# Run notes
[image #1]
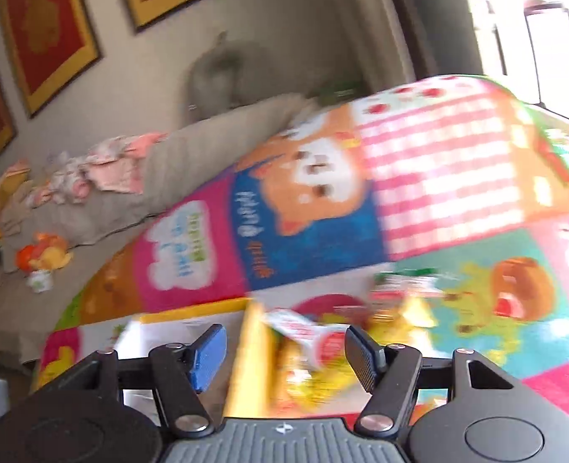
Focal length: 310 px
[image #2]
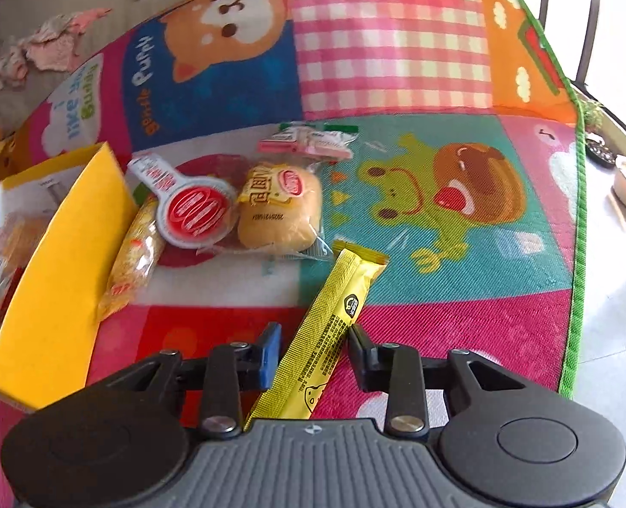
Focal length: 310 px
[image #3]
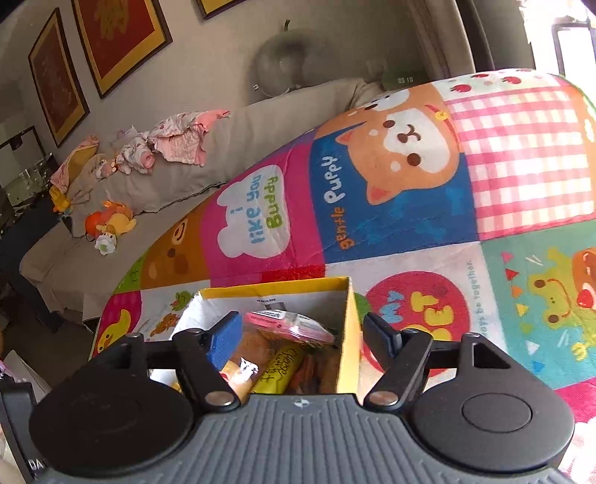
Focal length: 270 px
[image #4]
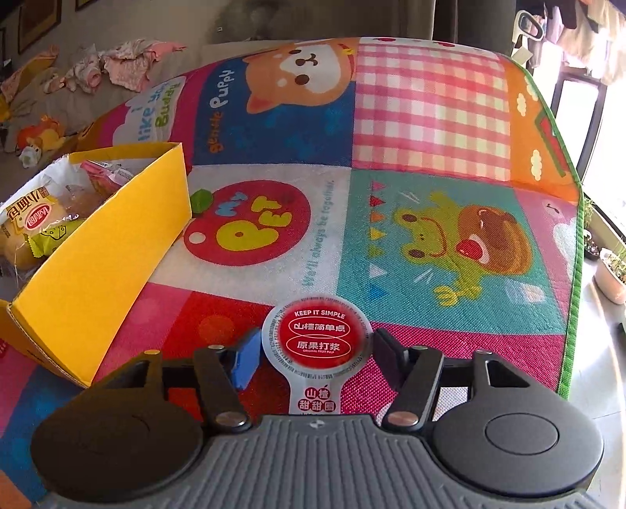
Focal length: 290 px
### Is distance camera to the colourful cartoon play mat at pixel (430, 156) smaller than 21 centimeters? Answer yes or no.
no

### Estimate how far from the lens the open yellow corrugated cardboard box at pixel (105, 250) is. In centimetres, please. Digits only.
14

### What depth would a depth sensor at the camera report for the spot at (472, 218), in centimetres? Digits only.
26

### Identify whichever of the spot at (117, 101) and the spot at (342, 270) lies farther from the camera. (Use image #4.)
spot at (117, 101)

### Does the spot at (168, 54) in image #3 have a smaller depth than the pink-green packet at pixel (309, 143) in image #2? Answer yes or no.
no

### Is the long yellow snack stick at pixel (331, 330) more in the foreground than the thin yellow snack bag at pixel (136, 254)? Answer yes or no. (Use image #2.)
yes

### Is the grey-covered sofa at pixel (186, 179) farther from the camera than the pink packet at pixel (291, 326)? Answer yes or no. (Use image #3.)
yes

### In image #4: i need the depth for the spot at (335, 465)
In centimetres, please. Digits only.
4

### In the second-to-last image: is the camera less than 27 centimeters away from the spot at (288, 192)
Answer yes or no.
no

